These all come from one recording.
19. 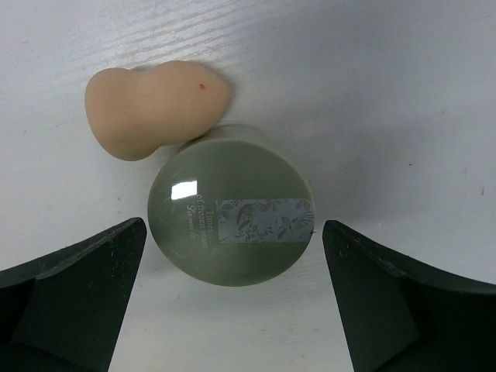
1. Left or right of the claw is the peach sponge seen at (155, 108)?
Left
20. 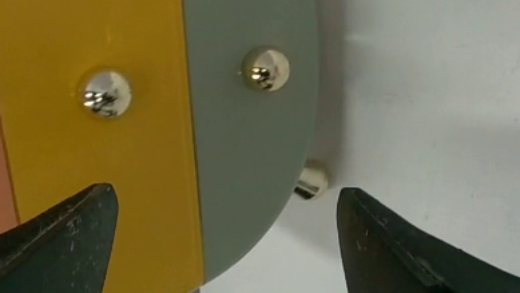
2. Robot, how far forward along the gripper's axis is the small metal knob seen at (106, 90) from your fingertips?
5.7 cm
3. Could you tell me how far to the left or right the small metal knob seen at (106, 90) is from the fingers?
Left by 4.8 cm
